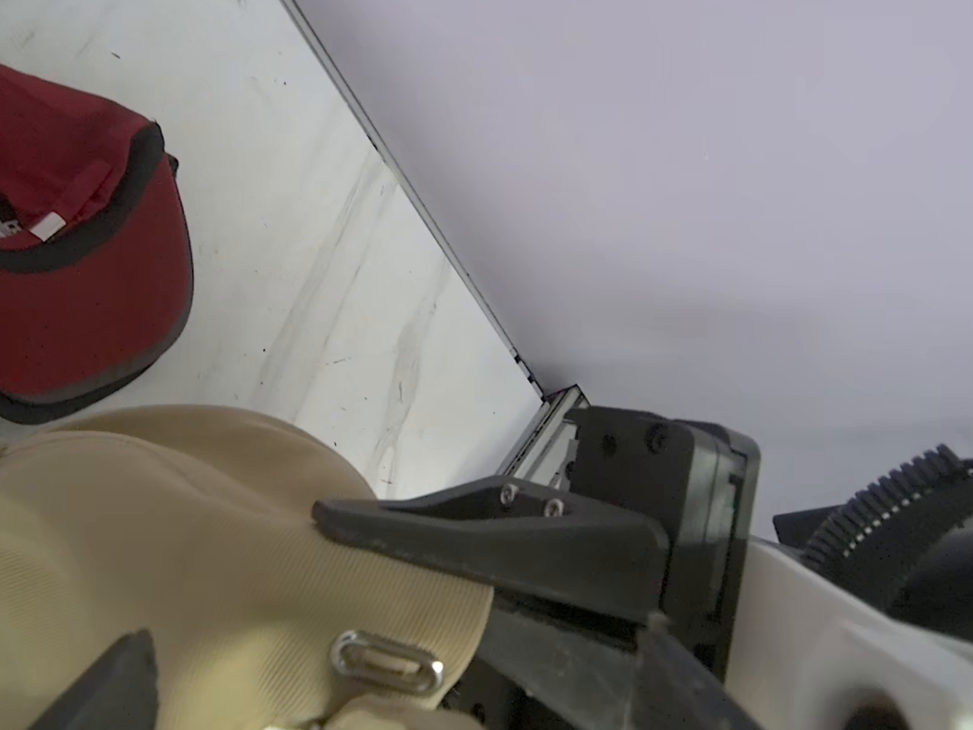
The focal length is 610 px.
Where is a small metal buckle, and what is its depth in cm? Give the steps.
Location: (371, 659)
Opposite edges: (331, 647), (443, 679)
Span in pixels = sqrt((443 - 331)^2 + (679 - 647)^2) = 116 px
Physical span: about 2.5 cm
Depth = focal length * physical span / span in pixels = 610 * 2.5 / 116 = 13.1 cm
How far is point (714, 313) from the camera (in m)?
0.668
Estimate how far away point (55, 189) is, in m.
0.436
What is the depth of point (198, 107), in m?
0.597
